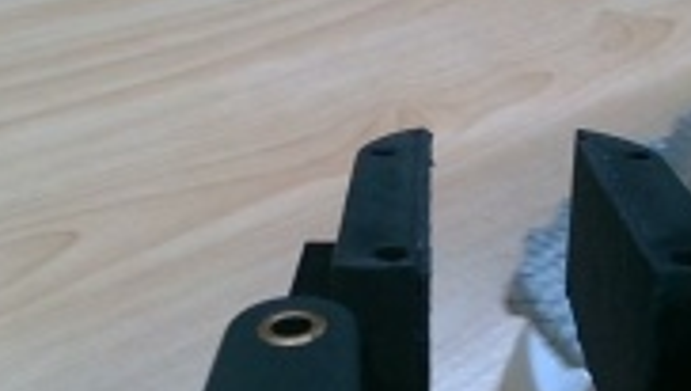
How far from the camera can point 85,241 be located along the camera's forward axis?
225 mm

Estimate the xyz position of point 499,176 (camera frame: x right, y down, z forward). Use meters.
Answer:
(0.048, -0.006, 0.251)

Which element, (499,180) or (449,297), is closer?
(449,297)

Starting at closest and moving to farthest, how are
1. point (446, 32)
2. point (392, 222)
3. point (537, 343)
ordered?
point (392, 222) < point (537, 343) < point (446, 32)

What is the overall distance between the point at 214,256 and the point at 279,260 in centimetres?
1.7

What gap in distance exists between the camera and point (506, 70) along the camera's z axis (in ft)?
0.933

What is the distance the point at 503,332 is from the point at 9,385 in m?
0.119

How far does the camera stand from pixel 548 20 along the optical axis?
30.7cm

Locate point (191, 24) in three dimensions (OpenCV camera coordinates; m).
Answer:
(-0.052, -0.059, 0.288)

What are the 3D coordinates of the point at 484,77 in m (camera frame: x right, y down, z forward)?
(0.048, -0.041, 0.281)

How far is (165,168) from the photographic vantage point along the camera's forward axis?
9.59 inches

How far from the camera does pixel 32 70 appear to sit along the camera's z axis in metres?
0.268

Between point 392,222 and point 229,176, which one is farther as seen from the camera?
point 229,176

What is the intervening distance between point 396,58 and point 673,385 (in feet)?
0.719

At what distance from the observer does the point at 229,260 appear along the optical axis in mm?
224

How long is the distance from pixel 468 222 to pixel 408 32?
8.9 cm

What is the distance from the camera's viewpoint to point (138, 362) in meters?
0.203

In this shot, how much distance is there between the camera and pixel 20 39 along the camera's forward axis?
27.6cm

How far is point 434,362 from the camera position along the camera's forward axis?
0.681 feet

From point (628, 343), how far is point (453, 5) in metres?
0.244

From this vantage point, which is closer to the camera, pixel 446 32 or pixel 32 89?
pixel 32 89

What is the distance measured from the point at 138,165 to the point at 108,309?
0.161ft

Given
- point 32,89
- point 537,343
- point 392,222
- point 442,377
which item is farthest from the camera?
point 32,89
